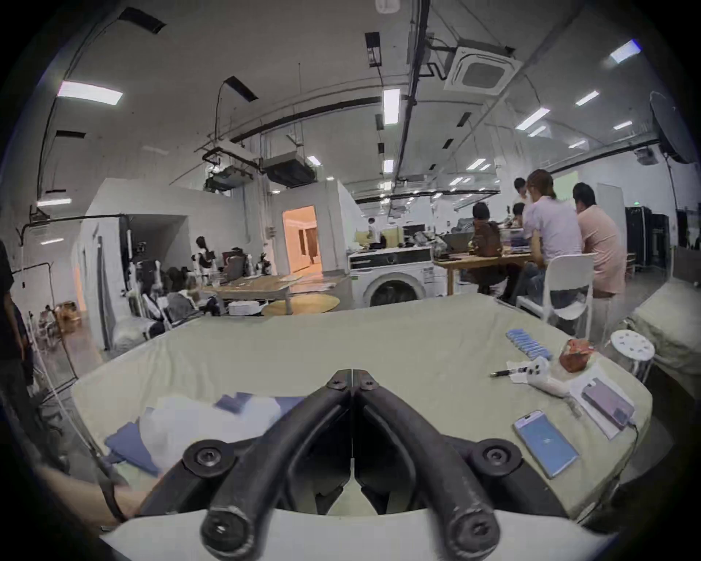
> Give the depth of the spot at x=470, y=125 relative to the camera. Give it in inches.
211.3 in
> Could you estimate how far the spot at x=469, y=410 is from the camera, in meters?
0.317 m
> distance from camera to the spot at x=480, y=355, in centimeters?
48.8 cm
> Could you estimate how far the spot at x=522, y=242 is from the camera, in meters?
1.377 m
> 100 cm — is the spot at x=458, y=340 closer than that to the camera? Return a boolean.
True
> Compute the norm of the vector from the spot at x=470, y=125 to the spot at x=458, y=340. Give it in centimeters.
859.8 cm
